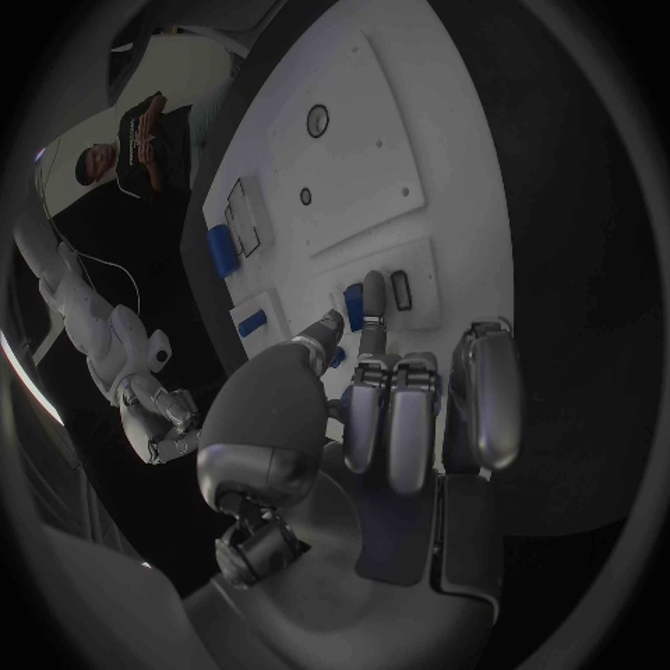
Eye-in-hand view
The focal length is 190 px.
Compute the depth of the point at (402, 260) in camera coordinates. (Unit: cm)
Roughly 12.2 centimetres.
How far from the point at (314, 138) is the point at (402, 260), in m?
Around 0.102 metres, point to point.
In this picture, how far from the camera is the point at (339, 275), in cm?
15.8 centimetres.
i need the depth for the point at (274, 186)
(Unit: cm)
It's about 16.9 centimetres away.
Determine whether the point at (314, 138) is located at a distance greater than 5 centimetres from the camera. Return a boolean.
True
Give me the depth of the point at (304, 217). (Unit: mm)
154 millimetres or so.
